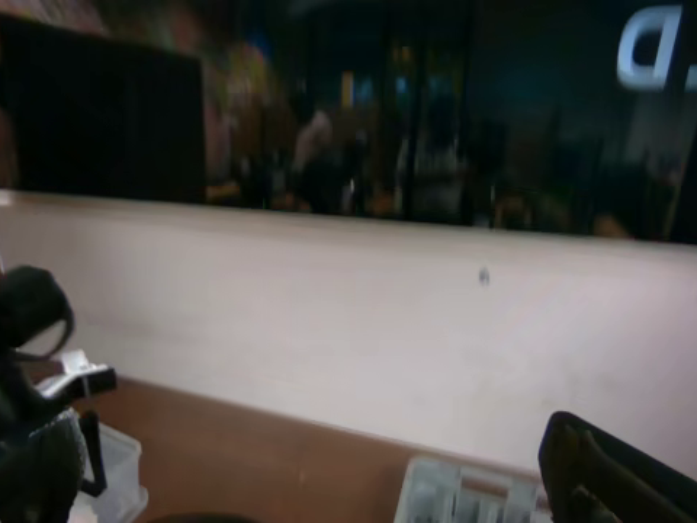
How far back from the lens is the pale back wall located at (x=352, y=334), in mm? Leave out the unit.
837

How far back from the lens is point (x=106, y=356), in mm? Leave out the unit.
1009

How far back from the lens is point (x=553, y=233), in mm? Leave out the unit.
725

